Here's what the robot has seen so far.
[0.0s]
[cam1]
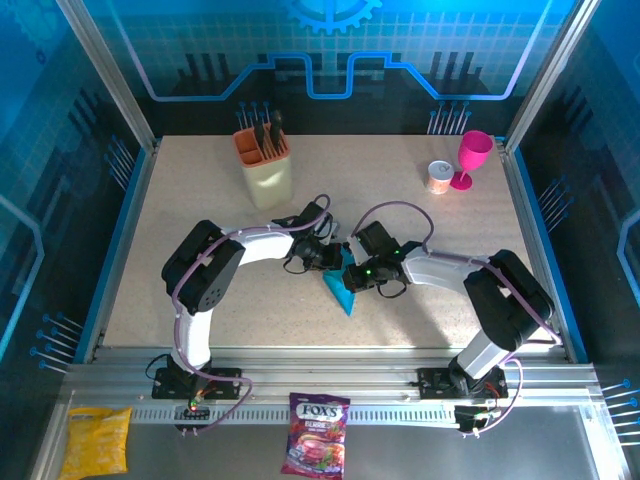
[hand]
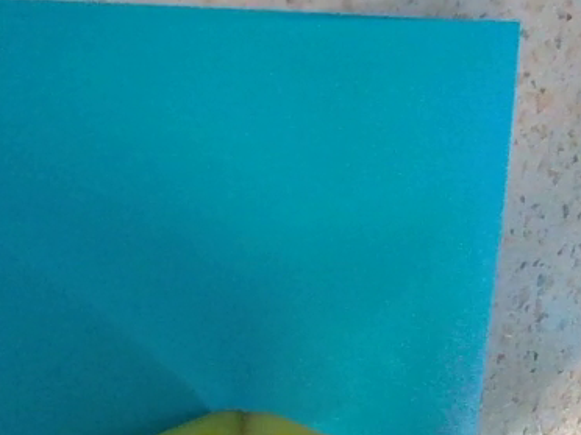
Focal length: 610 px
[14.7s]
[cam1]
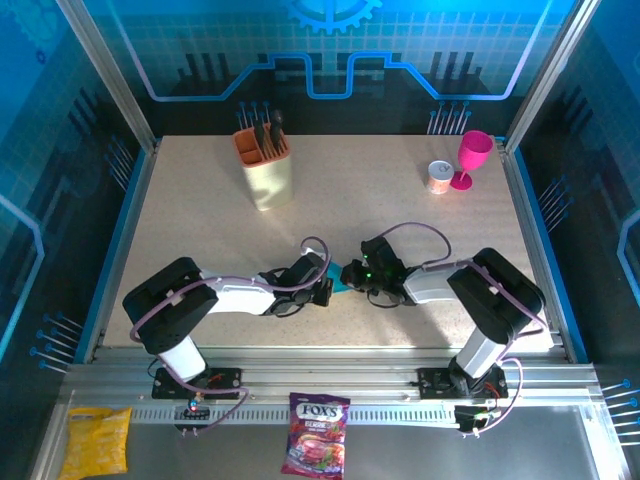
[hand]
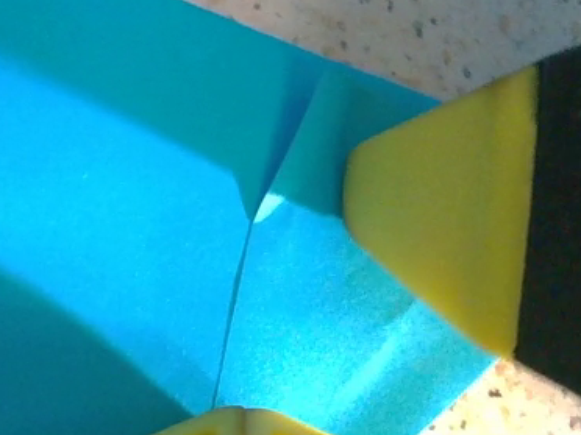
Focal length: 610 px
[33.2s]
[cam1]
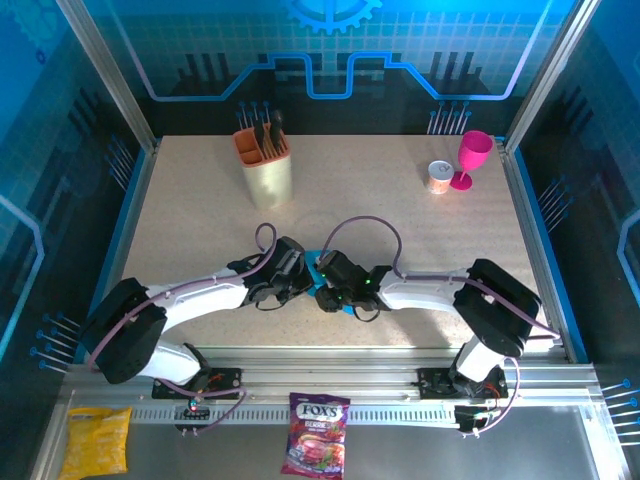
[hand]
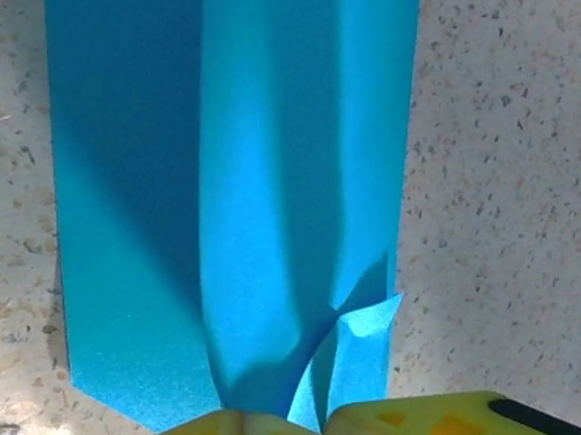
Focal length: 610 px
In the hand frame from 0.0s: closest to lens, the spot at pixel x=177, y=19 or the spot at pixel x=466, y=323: spot at pixel x=177, y=19
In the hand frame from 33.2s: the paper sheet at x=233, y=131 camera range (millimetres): 114
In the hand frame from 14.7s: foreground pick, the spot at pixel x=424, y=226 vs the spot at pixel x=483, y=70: spot at pixel x=424, y=226
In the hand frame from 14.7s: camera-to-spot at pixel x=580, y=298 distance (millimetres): 71
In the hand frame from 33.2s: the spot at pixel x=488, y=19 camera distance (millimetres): 181
